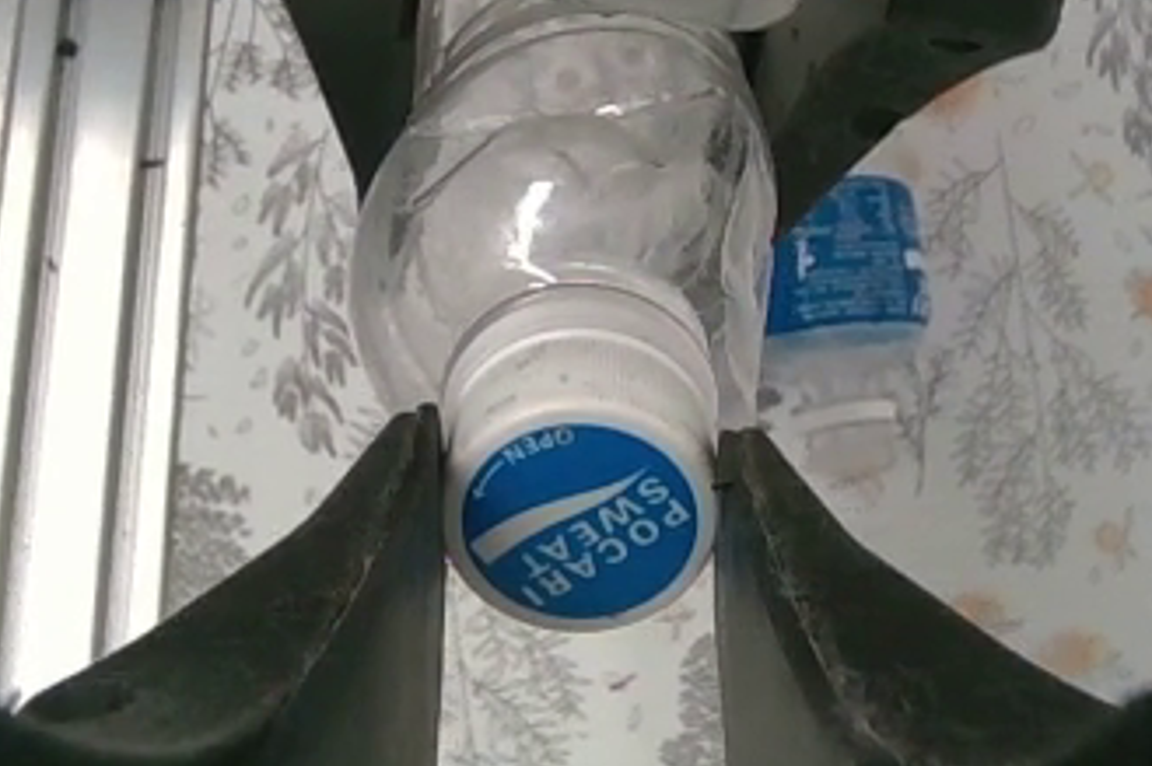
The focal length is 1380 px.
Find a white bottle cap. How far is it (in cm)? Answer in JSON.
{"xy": [579, 389], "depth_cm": 13.4}
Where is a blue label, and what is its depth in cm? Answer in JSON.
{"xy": [547, 508], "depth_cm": 11.4}
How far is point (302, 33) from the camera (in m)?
0.198
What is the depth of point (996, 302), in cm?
48.7
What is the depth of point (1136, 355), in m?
0.491
